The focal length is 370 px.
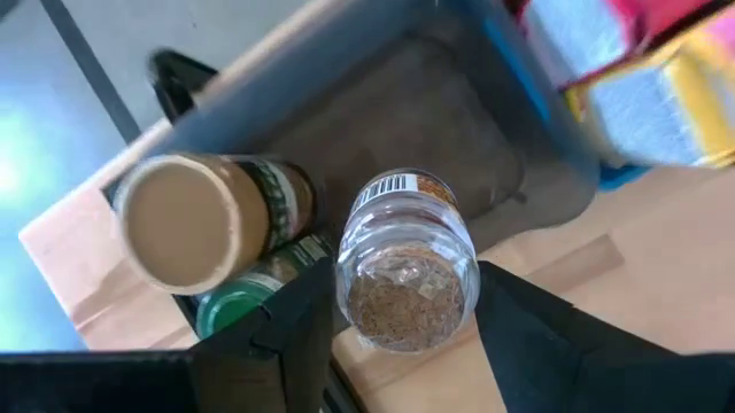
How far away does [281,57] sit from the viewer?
24.5 centimetres

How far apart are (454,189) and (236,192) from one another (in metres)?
0.140

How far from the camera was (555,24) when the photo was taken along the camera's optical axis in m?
0.152

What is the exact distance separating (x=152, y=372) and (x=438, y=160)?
221 millimetres

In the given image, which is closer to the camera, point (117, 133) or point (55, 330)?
point (117, 133)

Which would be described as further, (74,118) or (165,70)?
(74,118)

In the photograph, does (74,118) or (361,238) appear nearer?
(361,238)

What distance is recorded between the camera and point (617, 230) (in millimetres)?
228

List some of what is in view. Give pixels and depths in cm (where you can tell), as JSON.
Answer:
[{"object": "grey tray", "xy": [425, 126], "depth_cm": 24.0}, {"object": "spice jar", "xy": [410, 270], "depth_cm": 8.9}, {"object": "tan-lidded jar", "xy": [202, 224], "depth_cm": 15.5}, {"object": "green-capped jar", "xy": [236, 310]}]

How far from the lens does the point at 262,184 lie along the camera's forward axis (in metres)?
0.178

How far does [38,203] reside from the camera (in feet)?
1.020

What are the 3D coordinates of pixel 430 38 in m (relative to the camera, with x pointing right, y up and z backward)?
(0.037, 0.107, -0.232)

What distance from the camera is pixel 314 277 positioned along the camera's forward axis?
0.302ft

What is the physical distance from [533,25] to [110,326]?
13.91 inches

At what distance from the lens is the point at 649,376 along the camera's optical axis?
4.6 centimetres

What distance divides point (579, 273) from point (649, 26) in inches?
6.43

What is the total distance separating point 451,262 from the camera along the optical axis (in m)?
0.089

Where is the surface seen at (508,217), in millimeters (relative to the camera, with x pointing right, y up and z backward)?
(88, -5, -238)
